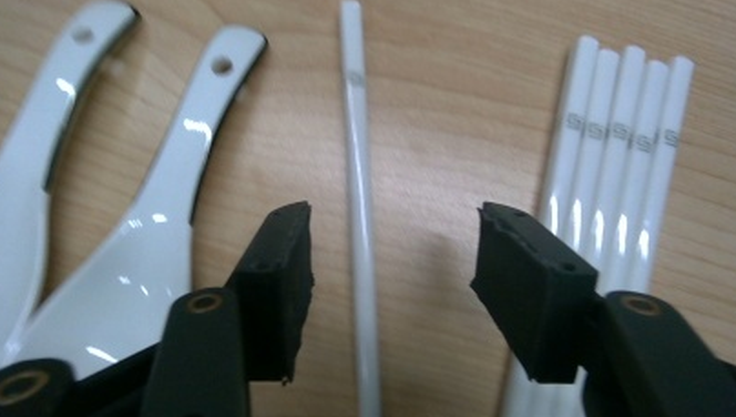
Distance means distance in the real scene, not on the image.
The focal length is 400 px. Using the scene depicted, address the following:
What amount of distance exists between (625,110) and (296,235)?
0.118 meters

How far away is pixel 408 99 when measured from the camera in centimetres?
13.5

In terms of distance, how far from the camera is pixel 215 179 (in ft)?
0.418

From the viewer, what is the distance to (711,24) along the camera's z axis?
5.71 inches

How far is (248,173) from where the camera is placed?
0.128 m

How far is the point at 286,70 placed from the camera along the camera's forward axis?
135 mm

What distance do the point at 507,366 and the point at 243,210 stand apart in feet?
0.313

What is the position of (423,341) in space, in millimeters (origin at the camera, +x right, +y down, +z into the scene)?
(17, 41, 121)

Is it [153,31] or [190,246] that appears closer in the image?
[190,246]

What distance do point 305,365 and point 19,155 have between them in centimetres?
10.5

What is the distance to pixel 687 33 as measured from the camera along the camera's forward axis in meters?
0.144

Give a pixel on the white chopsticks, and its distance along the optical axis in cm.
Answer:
(611, 175), 12.7 cm

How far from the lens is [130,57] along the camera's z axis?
13.4 cm

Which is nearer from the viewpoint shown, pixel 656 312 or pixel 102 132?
pixel 656 312

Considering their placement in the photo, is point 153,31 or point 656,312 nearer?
point 656,312

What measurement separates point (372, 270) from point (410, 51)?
0.077 metres

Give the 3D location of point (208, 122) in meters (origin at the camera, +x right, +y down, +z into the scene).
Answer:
(-0.048, -0.026, 0.118)

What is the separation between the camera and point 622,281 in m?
0.123
